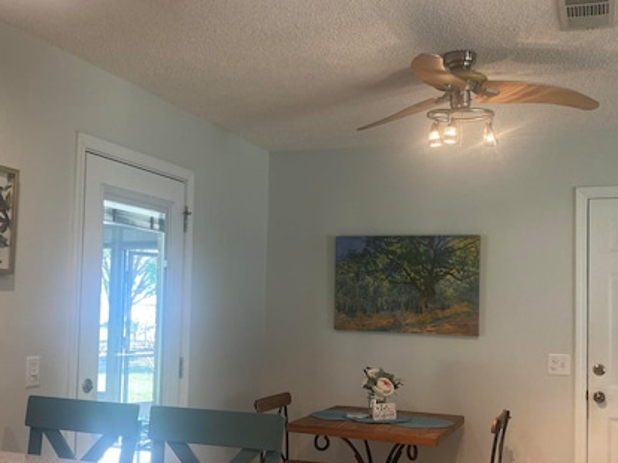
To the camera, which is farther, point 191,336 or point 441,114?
point 191,336

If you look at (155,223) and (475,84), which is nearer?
(475,84)

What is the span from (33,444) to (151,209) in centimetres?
141

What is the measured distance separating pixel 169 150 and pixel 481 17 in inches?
69.7

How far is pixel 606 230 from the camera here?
12.7 ft

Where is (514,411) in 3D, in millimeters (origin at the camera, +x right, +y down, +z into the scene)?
(1184, 1037, 3939)

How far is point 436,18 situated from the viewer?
248 cm

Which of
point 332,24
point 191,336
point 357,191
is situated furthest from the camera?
point 357,191

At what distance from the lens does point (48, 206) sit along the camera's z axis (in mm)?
2805

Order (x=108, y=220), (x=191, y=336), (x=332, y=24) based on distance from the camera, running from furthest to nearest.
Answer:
1. (x=191, y=336)
2. (x=108, y=220)
3. (x=332, y=24)

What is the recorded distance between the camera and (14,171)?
264 cm

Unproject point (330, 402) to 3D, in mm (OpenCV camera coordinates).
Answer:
(138, 1088, 4355)

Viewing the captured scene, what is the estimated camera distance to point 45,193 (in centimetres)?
279

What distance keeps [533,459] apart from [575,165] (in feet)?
5.55

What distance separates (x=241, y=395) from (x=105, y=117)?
197 cm

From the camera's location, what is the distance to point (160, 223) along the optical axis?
353 centimetres

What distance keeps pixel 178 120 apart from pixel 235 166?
2.11 ft

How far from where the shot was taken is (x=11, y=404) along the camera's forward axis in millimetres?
2583

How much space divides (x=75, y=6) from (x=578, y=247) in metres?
2.87

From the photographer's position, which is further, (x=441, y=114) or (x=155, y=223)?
(x=155, y=223)

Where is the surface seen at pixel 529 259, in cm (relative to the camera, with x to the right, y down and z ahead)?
(127, 16, 401)

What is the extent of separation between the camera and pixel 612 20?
8.03 feet

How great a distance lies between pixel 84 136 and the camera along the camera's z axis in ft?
9.85
